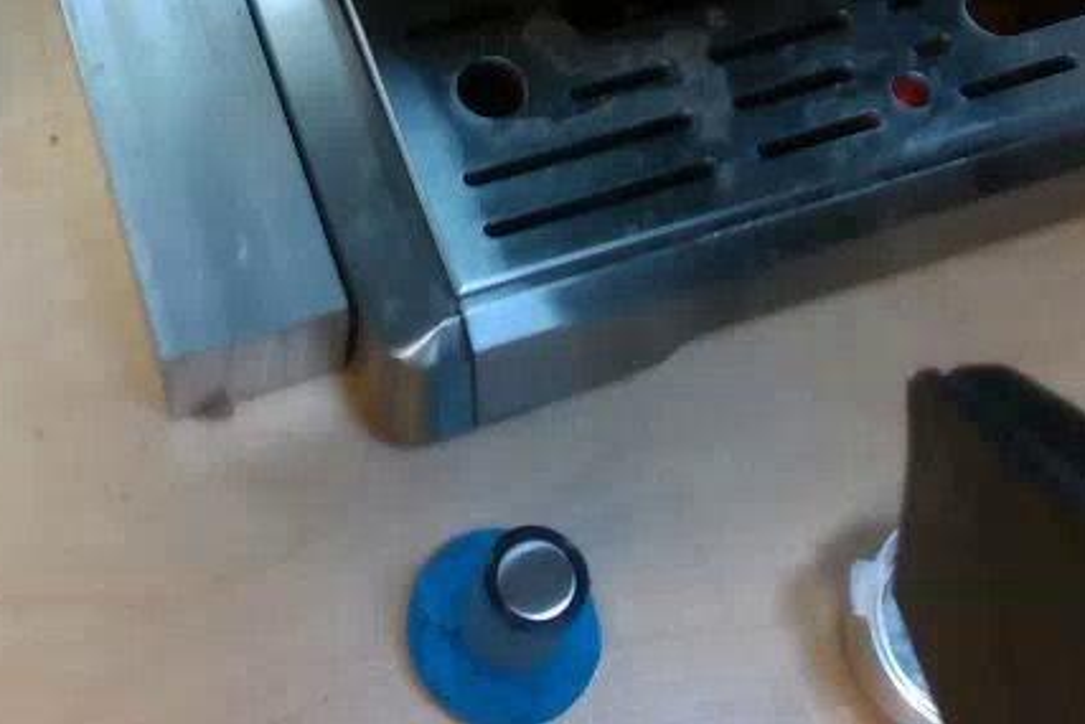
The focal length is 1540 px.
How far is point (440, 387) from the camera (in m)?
0.399
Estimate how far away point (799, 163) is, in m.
0.414
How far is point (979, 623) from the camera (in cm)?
10.8
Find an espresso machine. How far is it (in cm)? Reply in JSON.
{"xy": [710, 143], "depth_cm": 41.5}
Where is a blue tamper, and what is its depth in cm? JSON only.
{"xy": [506, 626], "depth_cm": 35.3}
